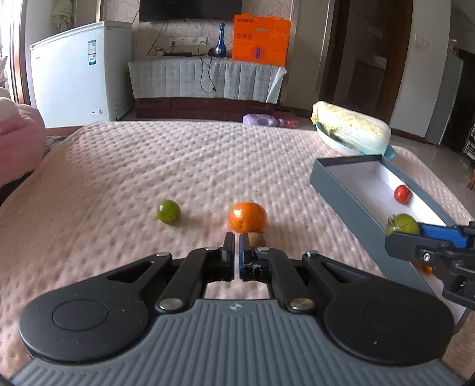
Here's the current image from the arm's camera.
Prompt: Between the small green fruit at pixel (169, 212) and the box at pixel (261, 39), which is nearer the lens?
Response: The small green fruit.

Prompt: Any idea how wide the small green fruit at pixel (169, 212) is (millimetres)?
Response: 26 mm.

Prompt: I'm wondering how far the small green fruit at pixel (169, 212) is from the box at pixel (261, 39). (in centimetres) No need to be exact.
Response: 160 cm.

